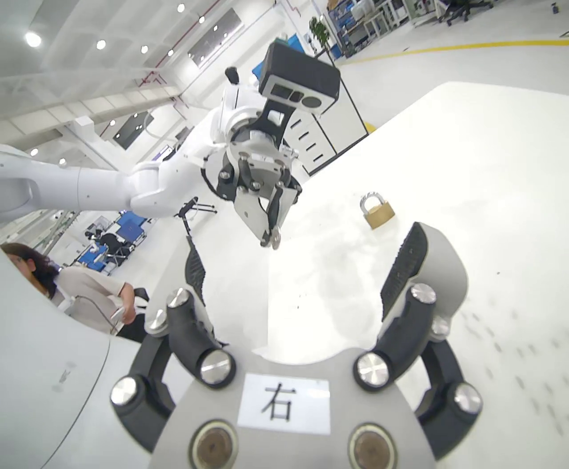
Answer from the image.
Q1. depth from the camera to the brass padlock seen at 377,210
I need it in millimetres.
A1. 334 mm

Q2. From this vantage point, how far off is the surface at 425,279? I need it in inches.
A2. 3.0 in

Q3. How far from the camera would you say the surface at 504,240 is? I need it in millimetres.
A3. 213 mm

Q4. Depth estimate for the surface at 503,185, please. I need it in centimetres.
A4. 25.1 cm

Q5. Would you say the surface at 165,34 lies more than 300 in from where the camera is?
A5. no

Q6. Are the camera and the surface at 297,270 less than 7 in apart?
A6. no

